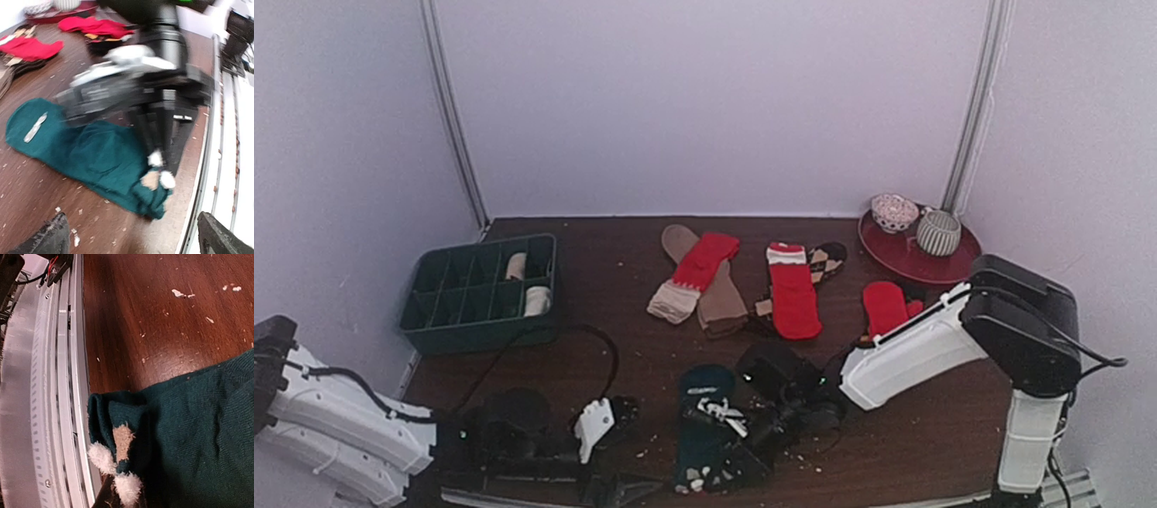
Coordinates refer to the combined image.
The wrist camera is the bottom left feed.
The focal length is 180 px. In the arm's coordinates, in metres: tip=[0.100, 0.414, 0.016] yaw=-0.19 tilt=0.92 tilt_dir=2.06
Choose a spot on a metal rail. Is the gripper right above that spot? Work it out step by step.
Metal rail: at (60, 412)
Spot straight below the gripper: (138, 473)
Gap right in the image: about -0.097 m
Gap up in the image: about 0.042 m
Image right, in the arm's axes = (cos(yaw), sin(yaw)) = (cos(-0.19), sin(-0.19)) = (0.982, -0.189)
Image up, in the arm's axes = (-sin(yaw), cos(yaw)) = (0.189, 0.982)
Move = gap right * image right + gap up * image up = -0.097 * (0.982, -0.189) + 0.042 * (0.189, 0.982) = (-0.087, 0.060) m
Target = tip + move = (0.100, 0.414) + (-0.087, 0.060) = (0.013, 0.474) m
Distance to move = sqrt((-0.087)^2 + 0.060^2) = 0.106 m
Lined up (within 0.02 m)? 0.106 >= 0.02, so no
